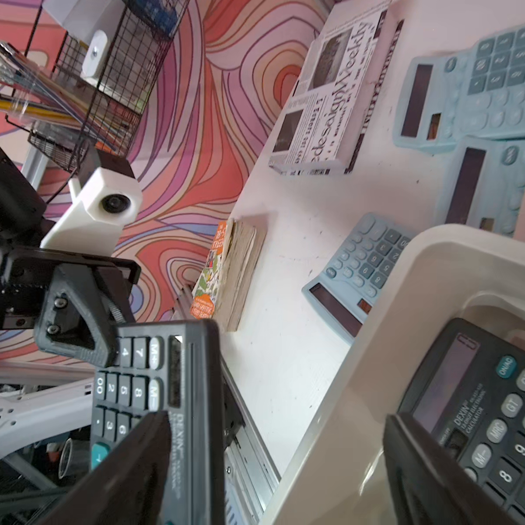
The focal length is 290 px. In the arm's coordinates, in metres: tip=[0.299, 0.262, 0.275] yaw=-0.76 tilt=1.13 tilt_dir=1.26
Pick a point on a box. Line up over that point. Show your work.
Box: pixel (445, 254)
Spot straight below the gripper: (468, 431)
Error right in the picture ≈ 0.034 m, ignoring height (the point only appears left of the landing spot because of the viewpoint)
Error up in the picture ≈ 0.100 m
Picture right, in the arm's axes = (cos(yaw), sin(yaw)) = (cos(-0.76), sin(-0.76)) = (0.725, -0.689)
Picture up, in the arm's axes = (-sin(yaw), cos(yaw)) = (0.689, 0.725)
Move = error right × picture right + error up × picture up = 0.034 × (0.725, -0.689) + 0.100 × (0.689, 0.725) = (0.094, 0.049) m
Target = tip + move = (0.299, 0.262) + (0.094, 0.049) = (0.393, 0.311) m
Distance to move = √(0.094² + 0.049²) = 0.106 m
Lined up to begin with (within 0.02 m)? 0.106 ≥ 0.02, so no
